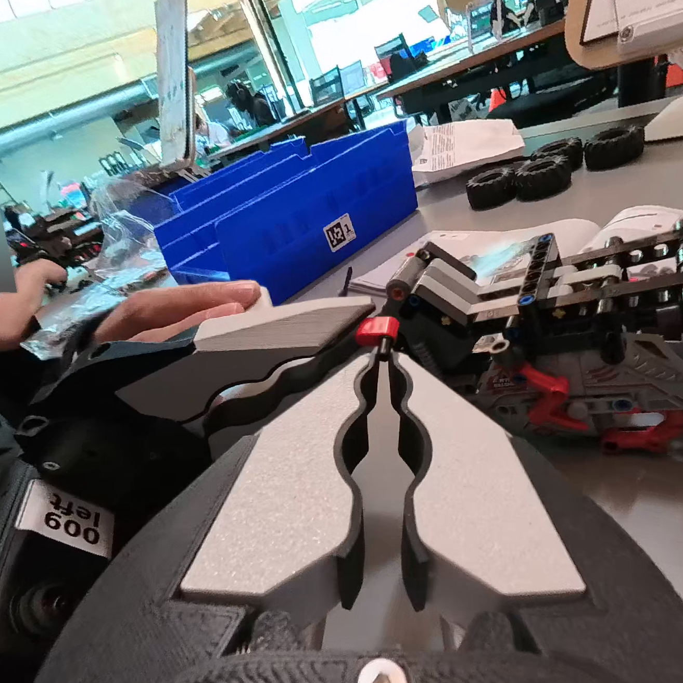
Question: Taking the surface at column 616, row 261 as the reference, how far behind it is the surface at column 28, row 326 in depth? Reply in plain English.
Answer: How much farther the surface at column 28, row 326 is than the surface at column 616, row 261 from the camera: 87.8 centimetres.

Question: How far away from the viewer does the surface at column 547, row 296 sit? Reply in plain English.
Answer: The range from the camera to the surface at column 547, row 296 is 15.9 centimetres.

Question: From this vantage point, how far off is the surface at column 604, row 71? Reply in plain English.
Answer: The distance between the lens and the surface at column 604, row 71 is 204.8 centimetres.

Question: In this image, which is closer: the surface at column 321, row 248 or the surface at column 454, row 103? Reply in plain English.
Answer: For the surface at column 321, row 248 versus the surface at column 454, row 103, closer to the camera is the surface at column 321, row 248.

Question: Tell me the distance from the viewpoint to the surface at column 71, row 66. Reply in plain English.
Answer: The depth of the surface at column 71, row 66 is 538.8 centimetres.

